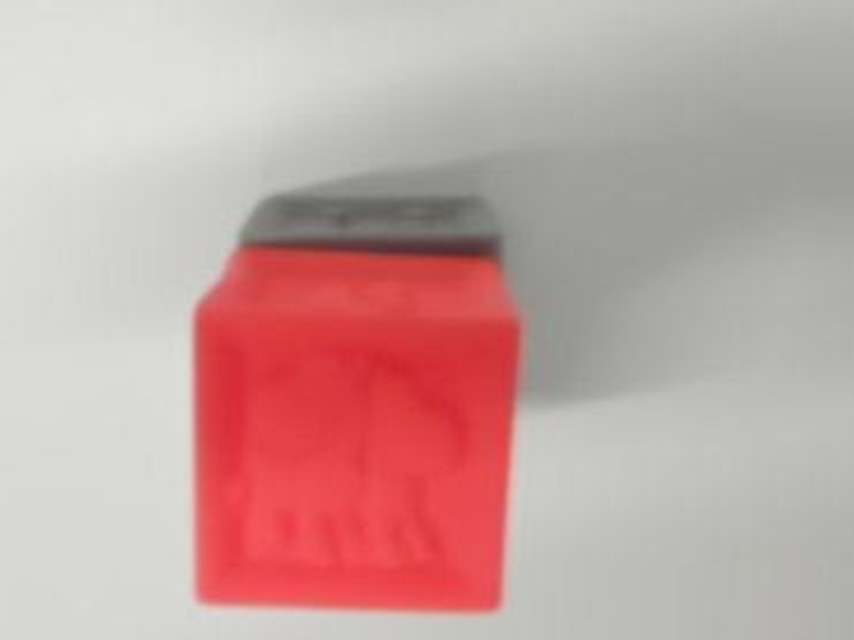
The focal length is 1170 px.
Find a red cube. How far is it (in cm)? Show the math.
Location: (356, 374)
Opposite edges: (196, 423), (509, 435)
Size in the image = √((509 - 196)² + (435 - 423)²) = 313 px
Actual size ≈ 5.2 cm
Depth = focal length × actual size / size in the image = 1170 × 5.2 / 313 = 19.4 cm
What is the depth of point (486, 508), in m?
0.200
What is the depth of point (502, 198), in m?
0.289
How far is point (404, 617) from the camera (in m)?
0.323
